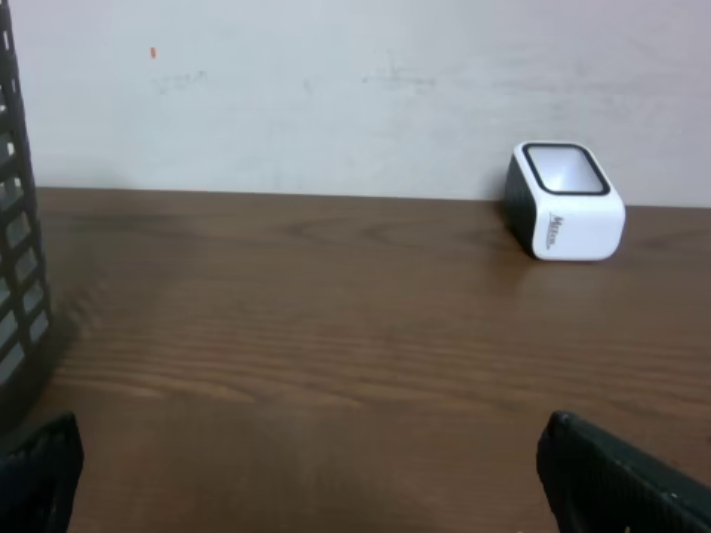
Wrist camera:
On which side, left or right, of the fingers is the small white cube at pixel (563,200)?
Right.
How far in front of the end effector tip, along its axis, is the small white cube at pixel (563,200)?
36.3 cm.
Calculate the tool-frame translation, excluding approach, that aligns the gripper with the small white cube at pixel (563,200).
Right: 24.3 cm, then down: 7.0 cm.
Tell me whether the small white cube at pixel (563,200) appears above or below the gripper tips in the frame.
Above.
